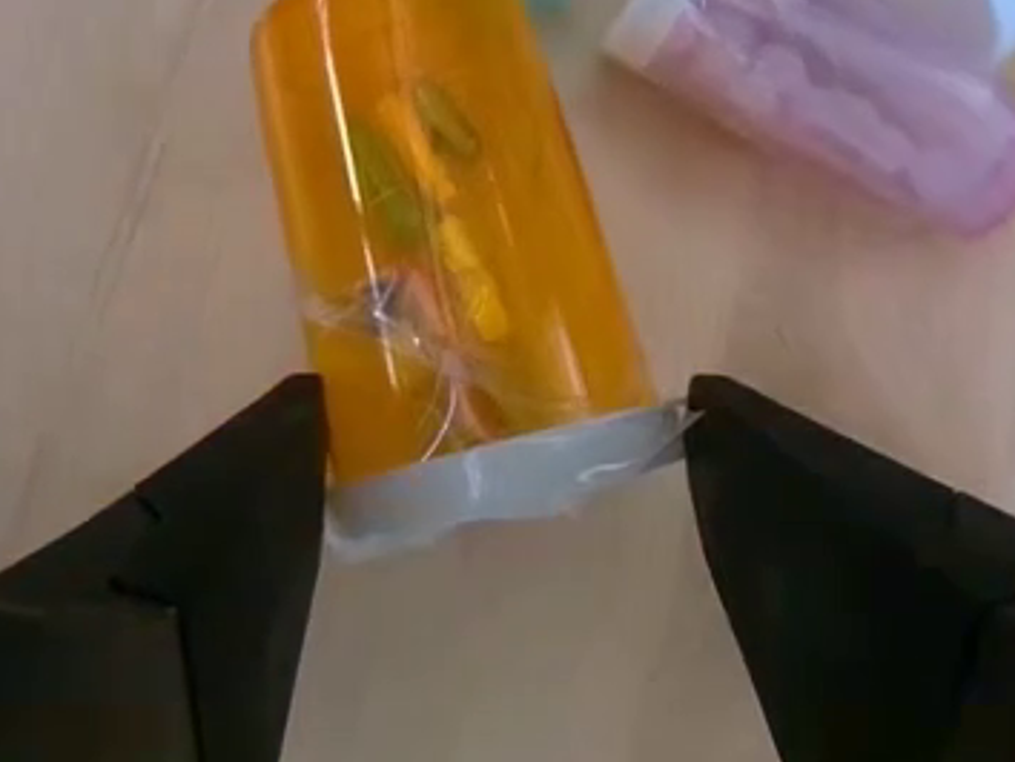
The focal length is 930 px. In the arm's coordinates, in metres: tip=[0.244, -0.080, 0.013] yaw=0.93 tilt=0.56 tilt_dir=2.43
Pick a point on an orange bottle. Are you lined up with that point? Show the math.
Orange bottle: at (463, 310)
Where the gripper would land: (504, 428)
Gap right in the image ≈ -0.005 m
Gap up in the image ≈ 0.012 m
Image right, in the arm's axes = (cos(yaw), sin(yaw)) = (cos(0.93), sin(0.93)) = (0.598, 0.802)
Image up, in the arm's axes = (-sin(yaw), cos(yaw)) = (-0.802, 0.598)
Move = gap right × image right + gap up × image up = -0.005 × (0.598, 0.802) + 0.012 × (-0.802, 0.598) = (-0.013, 0.003) m
New position = tip + move = (0.244, -0.080) + (-0.013, 0.003) = (0.231, -0.077) m
Distance to move = √((-0.013)² + 0.003²) = 0.013 m
Lined up (within 0.02 m)? 0.013 < 0.02, so yes
